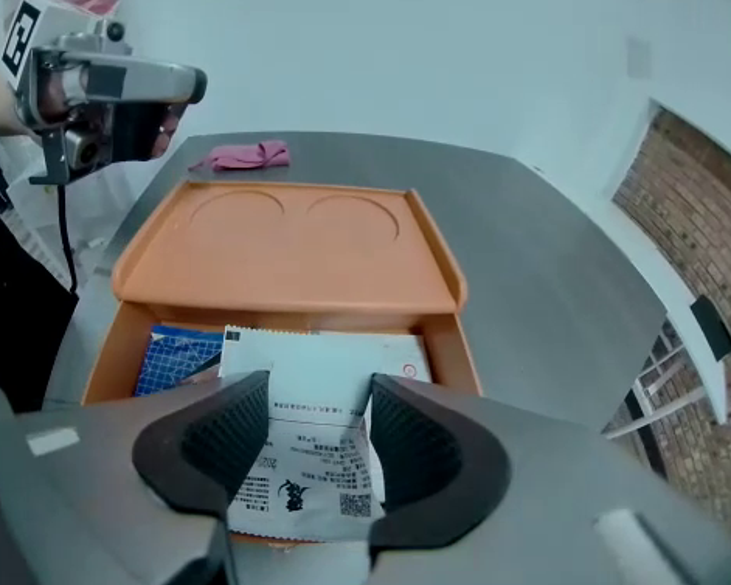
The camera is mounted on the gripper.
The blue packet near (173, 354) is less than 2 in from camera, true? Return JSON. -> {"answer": false}
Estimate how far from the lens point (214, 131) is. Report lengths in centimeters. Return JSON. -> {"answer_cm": 45.6}
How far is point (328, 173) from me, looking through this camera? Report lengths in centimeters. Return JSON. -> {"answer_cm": 39.9}
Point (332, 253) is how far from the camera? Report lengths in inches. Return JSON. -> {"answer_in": 6.6}
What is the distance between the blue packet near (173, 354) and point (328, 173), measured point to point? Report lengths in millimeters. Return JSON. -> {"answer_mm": 385}
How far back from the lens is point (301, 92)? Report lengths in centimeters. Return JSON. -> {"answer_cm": 45.7}
